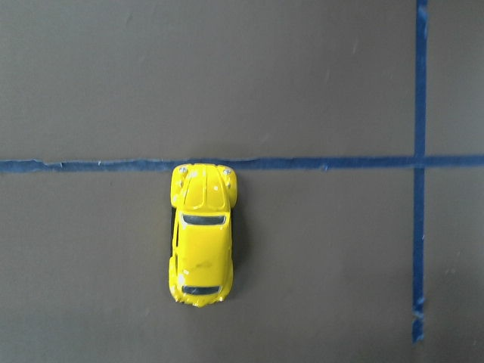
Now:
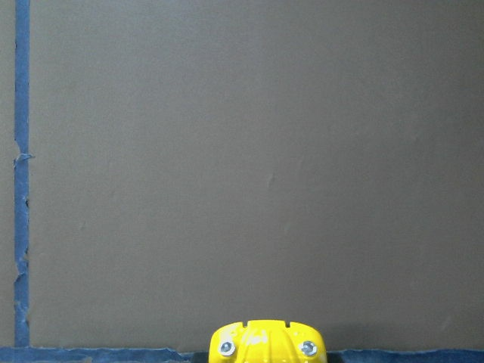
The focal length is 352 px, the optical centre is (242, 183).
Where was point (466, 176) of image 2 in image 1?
[286, 25]
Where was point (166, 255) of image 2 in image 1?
[31, 79]
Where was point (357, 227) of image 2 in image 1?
[201, 61]
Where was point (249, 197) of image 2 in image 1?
[108, 31]
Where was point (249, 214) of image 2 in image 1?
[109, 46]
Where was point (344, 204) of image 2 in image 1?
[191, 42]
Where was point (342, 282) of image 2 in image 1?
[188, 106]
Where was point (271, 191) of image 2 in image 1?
[128, 27]
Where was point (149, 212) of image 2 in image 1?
[13, 40]
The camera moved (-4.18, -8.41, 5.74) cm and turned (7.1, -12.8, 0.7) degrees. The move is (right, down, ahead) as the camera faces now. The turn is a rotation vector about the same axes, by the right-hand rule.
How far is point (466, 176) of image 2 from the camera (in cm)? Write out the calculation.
Same point in image 1: (286, 25)
Lens distortion: small
With the camera's turn undone = (286, 25) rotated by (-7.1, 12.8, -0.7) degrees = (364, 67)
Parallax in y = 67 - 176 = -109 px
Pixels from centre = 67 - 183 = -116 px
Depth = (focal length * move down - pixels from centre * move ahead) / parallax = (352 * (-8.41) - (-116) * 5.74) / (-109) = (-2960.32 - (-665.84)) / (-109) = -2294.48 / (-109) = 21.1 cm
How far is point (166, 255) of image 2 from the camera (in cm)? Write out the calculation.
Same point in image 1: (31, 79)
Lens distortion: small
With the camera's turn undone = (31, 79) rotated by (-7.1, 12.8, -0.7) degrees = (130, 135)
Parallax in y = 135 - 255 = -120 px
Pixels from centre = 135 - 183 = -48 px
Depth = (focal length * move down - pixels from centre * move ahead) / parallax = (352 * (-8.41) - (-48) * 5.74) / (-120) = (-2960.32 - (-275.52)) / (-120) = -2684.8 / (-120) = 22.4 cm
